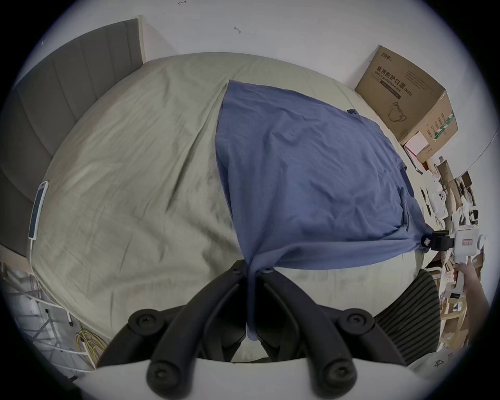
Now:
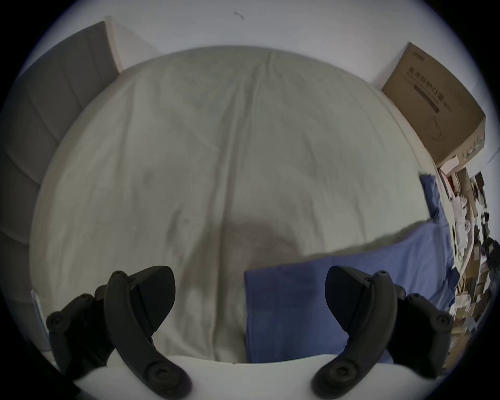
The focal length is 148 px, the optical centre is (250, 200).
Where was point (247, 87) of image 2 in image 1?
[235, 75]
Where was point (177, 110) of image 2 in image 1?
[197, 80]
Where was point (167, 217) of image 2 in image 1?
[191, 104]
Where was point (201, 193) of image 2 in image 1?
[207, 100]
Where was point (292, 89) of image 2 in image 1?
[261, 77]
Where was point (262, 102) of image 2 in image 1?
[241, 80]
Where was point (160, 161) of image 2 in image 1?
[189, 93]
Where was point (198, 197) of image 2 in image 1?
[205, 100]
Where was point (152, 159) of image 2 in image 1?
[185, 93]
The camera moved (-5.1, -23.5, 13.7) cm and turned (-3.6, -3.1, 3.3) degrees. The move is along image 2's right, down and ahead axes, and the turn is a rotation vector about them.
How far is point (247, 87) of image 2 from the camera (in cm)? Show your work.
In image 1: (235, 75)
Lens distortion: too large to triangulate
Depth ≈ 22.0 cm
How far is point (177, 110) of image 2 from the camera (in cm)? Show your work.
In image 1: (197, 80)
Lens distortion: too large to triangulate
Depth ≈ 18.2 cm
